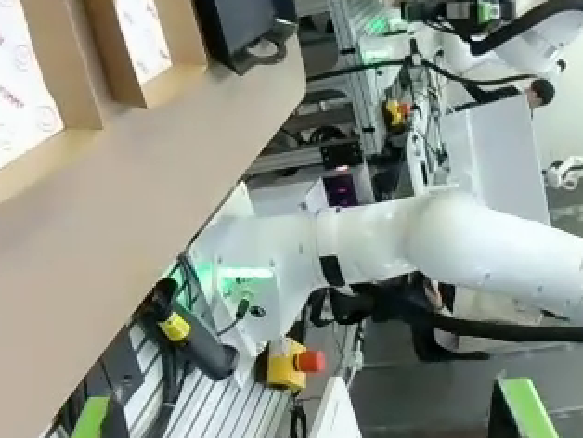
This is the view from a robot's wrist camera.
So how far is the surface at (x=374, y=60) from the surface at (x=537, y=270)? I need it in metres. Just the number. 1.738
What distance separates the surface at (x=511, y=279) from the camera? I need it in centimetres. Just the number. 82.7
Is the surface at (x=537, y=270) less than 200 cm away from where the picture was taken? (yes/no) yes
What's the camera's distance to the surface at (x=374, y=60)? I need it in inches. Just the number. 95.4
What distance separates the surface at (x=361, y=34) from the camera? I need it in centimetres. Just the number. 249.1
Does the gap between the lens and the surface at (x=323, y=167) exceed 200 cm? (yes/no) yes
